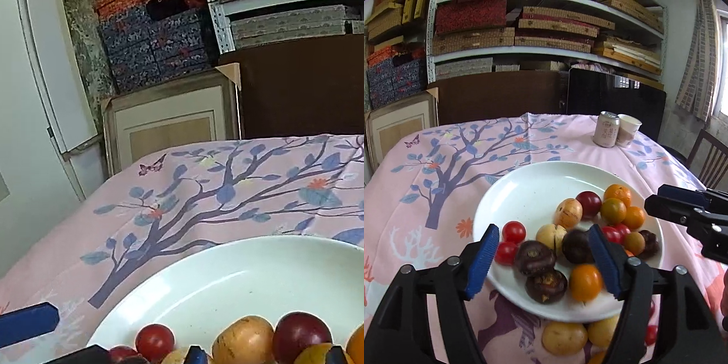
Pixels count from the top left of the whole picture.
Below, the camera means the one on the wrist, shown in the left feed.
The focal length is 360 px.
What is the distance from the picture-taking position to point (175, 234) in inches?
17.47

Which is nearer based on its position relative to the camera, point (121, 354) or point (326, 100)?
point (121, 354)

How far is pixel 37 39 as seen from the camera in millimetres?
1367

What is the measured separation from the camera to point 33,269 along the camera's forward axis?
48.7 cm

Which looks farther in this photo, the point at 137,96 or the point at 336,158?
the point at 137,96

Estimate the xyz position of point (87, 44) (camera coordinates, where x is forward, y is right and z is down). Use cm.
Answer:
(157.0, -45.9, -64.9)

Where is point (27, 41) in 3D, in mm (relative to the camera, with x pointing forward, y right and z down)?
(1347, -667, -610)

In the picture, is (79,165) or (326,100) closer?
(326,100)

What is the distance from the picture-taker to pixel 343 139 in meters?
0.535

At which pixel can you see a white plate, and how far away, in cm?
(265,271), 29.6 cm

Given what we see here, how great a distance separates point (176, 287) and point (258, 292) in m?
0.071

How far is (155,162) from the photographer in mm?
736

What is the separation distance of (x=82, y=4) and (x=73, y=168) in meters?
0.767

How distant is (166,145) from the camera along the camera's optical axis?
143.0 cm

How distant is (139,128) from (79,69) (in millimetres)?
425

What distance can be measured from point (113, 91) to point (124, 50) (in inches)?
8.36

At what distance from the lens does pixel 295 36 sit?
113.4 cm

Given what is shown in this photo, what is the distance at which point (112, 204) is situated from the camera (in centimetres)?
59.7
